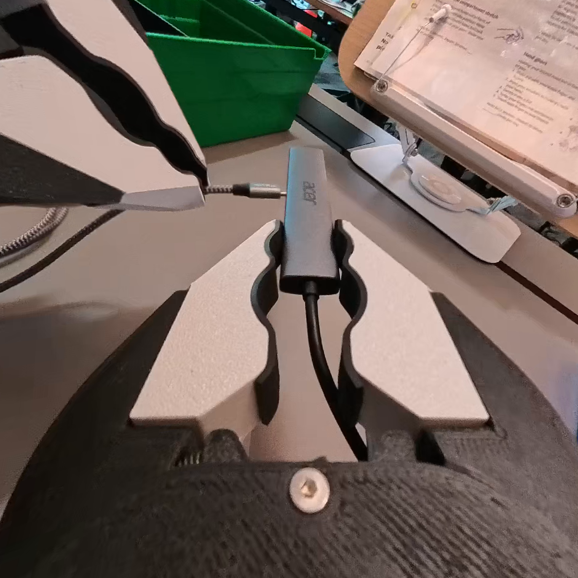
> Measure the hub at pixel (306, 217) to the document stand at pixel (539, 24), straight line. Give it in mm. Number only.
316
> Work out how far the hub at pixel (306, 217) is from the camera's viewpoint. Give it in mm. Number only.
140
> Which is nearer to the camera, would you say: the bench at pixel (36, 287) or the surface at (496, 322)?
bench at pixel (36, 287)
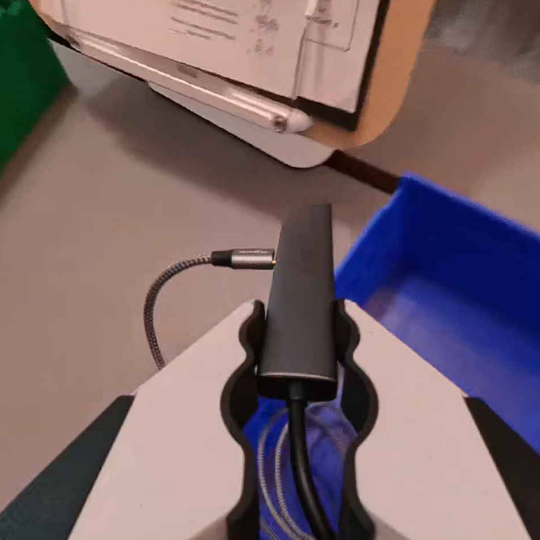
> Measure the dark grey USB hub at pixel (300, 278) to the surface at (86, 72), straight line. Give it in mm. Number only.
503
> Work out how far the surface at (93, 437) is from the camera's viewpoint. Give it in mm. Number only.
82
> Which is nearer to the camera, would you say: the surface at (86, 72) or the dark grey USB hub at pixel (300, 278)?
dark grey USB hub at pixel (300, 278)
